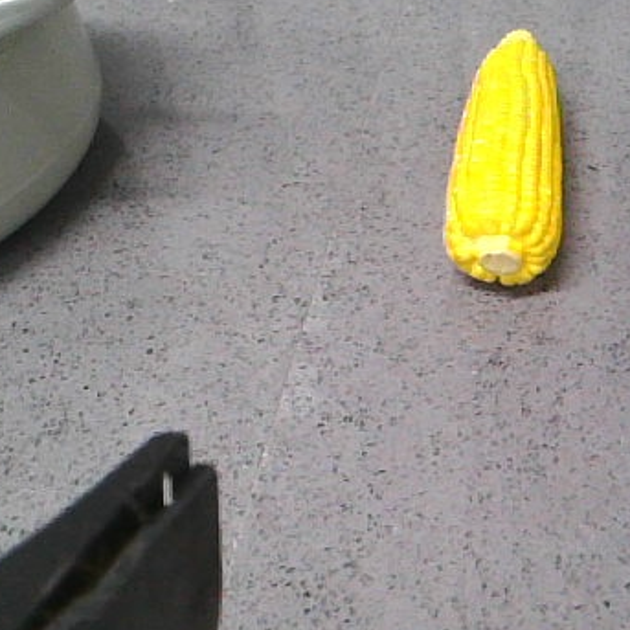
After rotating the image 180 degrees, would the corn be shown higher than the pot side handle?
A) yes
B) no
A)
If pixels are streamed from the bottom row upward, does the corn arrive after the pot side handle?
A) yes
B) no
B)
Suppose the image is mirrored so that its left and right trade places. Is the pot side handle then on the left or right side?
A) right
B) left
A)
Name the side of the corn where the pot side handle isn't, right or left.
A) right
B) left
A)
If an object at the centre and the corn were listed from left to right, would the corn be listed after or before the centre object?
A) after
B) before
A)
